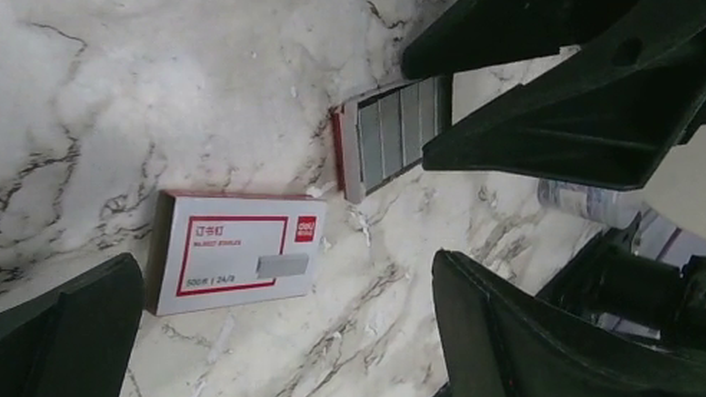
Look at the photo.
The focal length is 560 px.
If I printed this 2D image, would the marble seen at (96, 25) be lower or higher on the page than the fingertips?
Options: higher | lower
higher

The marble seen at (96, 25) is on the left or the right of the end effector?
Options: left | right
left

